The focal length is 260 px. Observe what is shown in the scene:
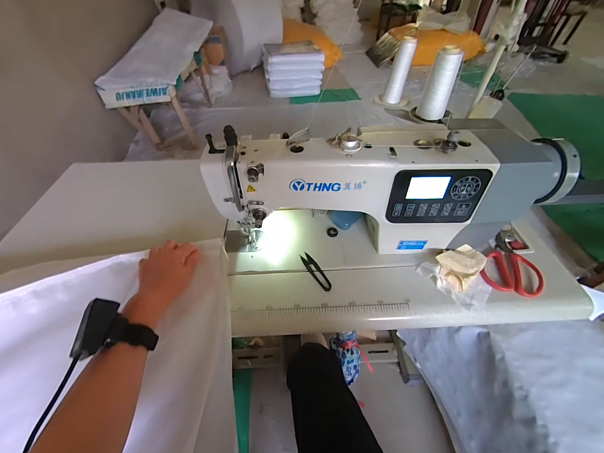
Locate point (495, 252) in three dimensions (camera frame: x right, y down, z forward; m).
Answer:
(0.412, 0.055, 0.548)

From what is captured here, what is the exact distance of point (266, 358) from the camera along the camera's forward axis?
110.0 centimetres

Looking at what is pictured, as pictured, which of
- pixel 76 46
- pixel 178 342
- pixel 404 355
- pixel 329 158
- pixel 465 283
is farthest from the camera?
pixel 76 46

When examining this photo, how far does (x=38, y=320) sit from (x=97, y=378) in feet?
0.760

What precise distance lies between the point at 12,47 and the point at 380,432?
240.9 cm

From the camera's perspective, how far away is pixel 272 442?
928mm

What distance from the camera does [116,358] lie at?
1.076ft

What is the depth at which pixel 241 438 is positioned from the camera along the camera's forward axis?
0.900m

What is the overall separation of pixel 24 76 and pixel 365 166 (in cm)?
192.4

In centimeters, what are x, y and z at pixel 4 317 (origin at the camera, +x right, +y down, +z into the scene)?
(-47.4, 14.5, 41.0)

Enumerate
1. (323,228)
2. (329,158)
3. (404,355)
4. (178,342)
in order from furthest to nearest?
(404,355) → (323,228) → (178,342) → (329,158)

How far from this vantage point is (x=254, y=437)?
94.3cm

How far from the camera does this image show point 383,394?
1039 millimetres

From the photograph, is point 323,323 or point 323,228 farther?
point 323,228

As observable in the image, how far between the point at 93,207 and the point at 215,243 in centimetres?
51.7

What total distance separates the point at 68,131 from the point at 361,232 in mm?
2031

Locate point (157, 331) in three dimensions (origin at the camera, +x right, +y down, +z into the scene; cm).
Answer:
(-25.1, 18.3, 45.1)

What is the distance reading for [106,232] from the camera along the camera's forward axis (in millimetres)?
834

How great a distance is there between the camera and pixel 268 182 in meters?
0.412

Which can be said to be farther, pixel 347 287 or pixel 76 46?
pixel 76 46

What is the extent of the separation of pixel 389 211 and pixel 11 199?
74.86 inches

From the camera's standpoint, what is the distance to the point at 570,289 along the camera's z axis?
469 mm

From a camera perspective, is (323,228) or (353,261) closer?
(353,261)
